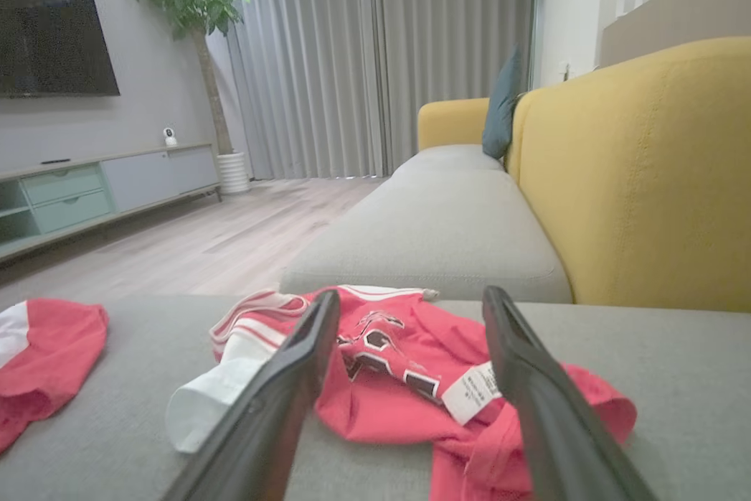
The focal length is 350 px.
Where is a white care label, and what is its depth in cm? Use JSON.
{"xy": [470, 392], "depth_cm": 24.5}
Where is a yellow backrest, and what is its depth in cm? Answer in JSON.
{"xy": [687, 157], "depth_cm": 43.6}
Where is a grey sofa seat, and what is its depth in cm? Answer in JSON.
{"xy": [741, 381], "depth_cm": 28.9}
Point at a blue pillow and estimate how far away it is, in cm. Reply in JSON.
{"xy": [502, 103], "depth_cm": 167.4}
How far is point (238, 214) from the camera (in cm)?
260.7
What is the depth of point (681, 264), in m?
0.486
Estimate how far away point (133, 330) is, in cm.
43.7
